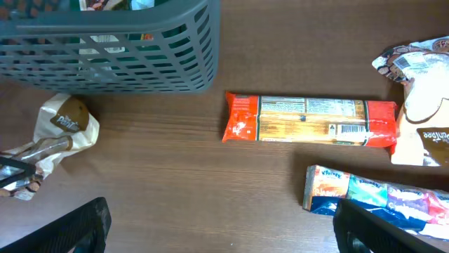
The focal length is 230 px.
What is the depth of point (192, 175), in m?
0.424
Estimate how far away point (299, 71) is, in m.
0.448
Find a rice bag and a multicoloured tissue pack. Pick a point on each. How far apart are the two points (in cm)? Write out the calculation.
Rice bag: at (269, 119), depth: about 39.8 cm
Multicoloured tissue pack: at (412, 206), depth: about 32.0 cm
Gap in the image plane: about 22.7 cm
Depth gap = 39.8 - 32.0 = 7.8 cm
Distance = sqrt(gap in the image plane^2 + depth gap^2) = sqrt(22.7^2 + 7.8^2) = 24.0 cm
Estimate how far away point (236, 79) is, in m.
0.456
